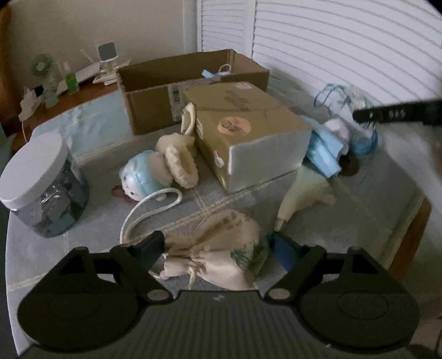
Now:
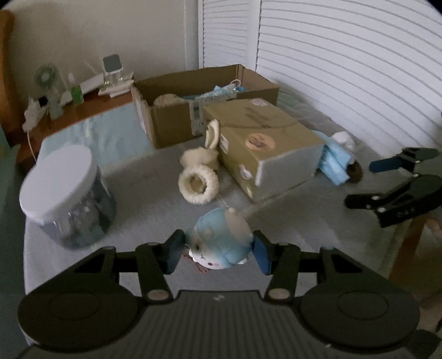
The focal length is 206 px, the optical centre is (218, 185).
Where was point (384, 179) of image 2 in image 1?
[382, 173]
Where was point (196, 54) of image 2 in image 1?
[195, 42]
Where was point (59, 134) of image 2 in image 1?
[48, 122]
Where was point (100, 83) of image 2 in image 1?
[96, 71]
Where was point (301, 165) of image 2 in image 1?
[283, 153]
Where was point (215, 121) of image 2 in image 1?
[190, 105]
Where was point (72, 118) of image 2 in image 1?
[67, 106]
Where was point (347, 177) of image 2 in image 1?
[339, 168]
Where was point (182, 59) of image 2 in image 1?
[181, 48]
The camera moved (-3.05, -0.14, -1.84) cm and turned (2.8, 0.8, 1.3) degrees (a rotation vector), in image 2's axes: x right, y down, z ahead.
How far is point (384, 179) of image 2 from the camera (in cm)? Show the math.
Same point in image 1: (382, 173)
Lens distortion: too large to triangulate
Depth ≈ 24.9 cm
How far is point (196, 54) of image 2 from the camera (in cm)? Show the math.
Same point in image 1: (195, 42)
Lens distortion: too large to triangulate
Depth ≈ 85.8 cm
